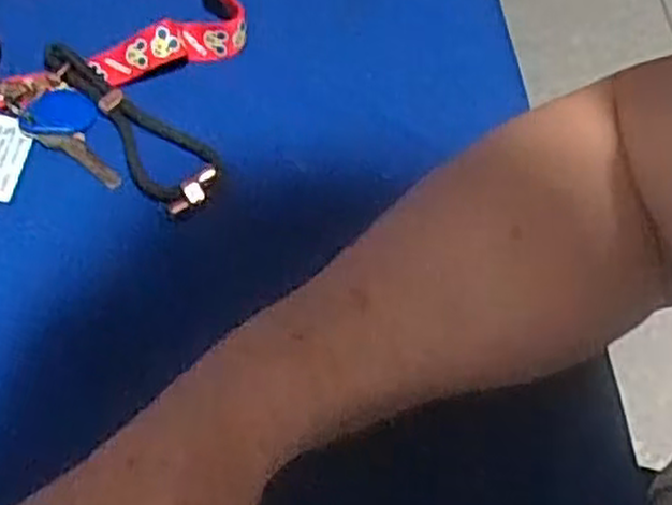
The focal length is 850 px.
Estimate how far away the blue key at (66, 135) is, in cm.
42.2
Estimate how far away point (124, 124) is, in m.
0.419
